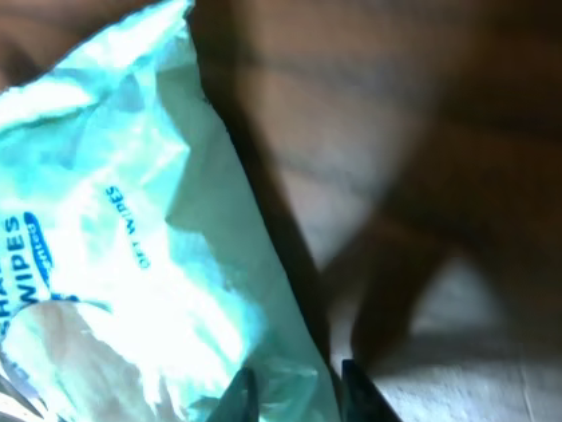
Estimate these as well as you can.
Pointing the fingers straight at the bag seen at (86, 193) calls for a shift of 34 millimetres to the left and 47 millimetres up.
